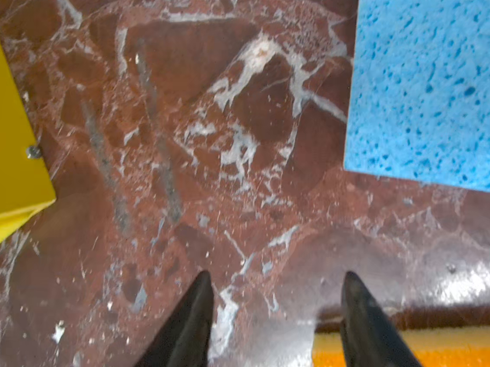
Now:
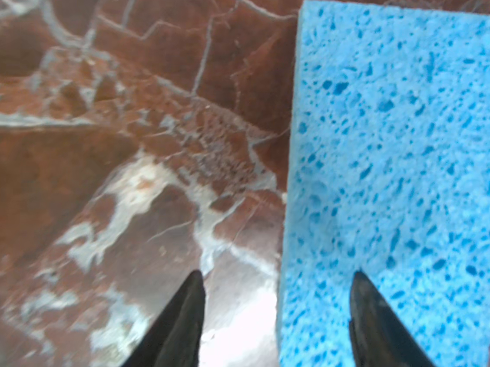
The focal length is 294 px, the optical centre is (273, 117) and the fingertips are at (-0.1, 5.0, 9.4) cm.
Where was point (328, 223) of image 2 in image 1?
[380, 59]
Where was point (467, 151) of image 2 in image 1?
[488, 4]
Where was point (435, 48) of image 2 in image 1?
out of view
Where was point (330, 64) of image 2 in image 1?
out of view
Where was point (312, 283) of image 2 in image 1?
[369, 102]
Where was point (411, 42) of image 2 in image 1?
out of view
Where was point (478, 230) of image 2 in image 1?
out of view
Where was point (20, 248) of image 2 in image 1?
[188, 94]
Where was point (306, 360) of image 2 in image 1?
[364, 162]
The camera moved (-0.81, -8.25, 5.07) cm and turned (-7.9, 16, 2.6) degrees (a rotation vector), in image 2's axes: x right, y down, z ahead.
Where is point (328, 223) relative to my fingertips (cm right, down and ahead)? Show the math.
Same point in image 1: (380, 59)
Lens distortion: small
With the camera's turn undone = (380, 59) rotated by (7.9, -16, -2.6) degrees = (292, 17)
Shift in y = 17 - 223 = -206 px
Pixels from centre = 17 - 117 = -100 px
Depth = (focal length * move down - pixels from centre * move ahead) / shift = (294 * (-8.25) - (-100) * 5.07) / (-206) = (-2425.5 - (-507)) / (-206) = -1918.5 / (-206) = 9.3 cm
Right of the camera ≈ 1.7 cm
Down from the camera ≈ 3.1 cm
From the fingertips = (right, down, depth) - fingertips = (1.7, 3.1, 9.3) - (-0.1, 5.0, 9.4) = (1.8, -1.9, -0.1) cm
Between the fingers? maybe
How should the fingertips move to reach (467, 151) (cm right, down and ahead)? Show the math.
Same point in image 1: (488, 4)
Lens distortion: small
With the camera's turn undone = (488, 4) rotated by (7.9, -16, -2.6) degrees = (384, -32)
Shift in y = -32 - 151 = -183 px
Pixels from centre = -32 - 117 = -149 px
Depth = (focal length * move down - pixels from centre * move ahead) / shift = (294 * (-8.25) - (-149) * 5.07) / (-183) = (-2425.5 - (-755.43)) / (-183) = -1670.07 / (-183) = 9.1 cm
Right of the camera = (x - centre x) * depth / focal length = (467 - 273) * 9.1 / 294 = 6.0 cm
Down from the camera = (y - centre y) * depth / focal length = (151 - 117) * 9.1 / 294 = 1.1 cm
From the fingertips = (right, down, depth) - fingertips = (6.0, 1.1, 9.1) - (-0.1, 5.0, 9.4) = (6.1, -3.9, -0.3) cm
Between the fingers? no
